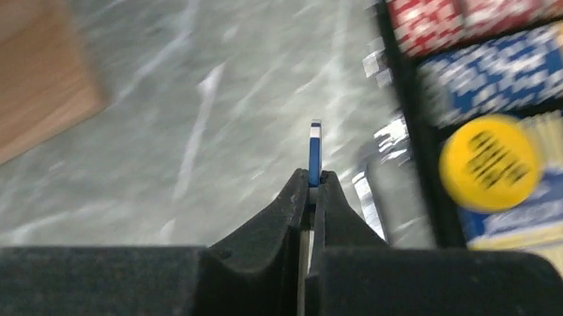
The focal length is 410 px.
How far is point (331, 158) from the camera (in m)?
0.27
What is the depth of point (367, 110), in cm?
26.8
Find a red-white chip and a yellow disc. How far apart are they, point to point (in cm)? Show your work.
Red-white chip: at (424, 8), depth: about 21.9 cm
Yellow disc: at (491, 163), depth: about 21.8 cm
Gap in the image plane: about 9.0 cm
Depth gap = 21.9 - 21.8 = 0.1 cm
Straight-line distance = sqrt(gap in the image plane^2 + depth gap^2) = sqrt(9.0^2 + 0.1^2) = 9.0 cm
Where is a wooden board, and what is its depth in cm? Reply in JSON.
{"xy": [12, 90], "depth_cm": 29.7}
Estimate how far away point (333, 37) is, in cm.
27.3
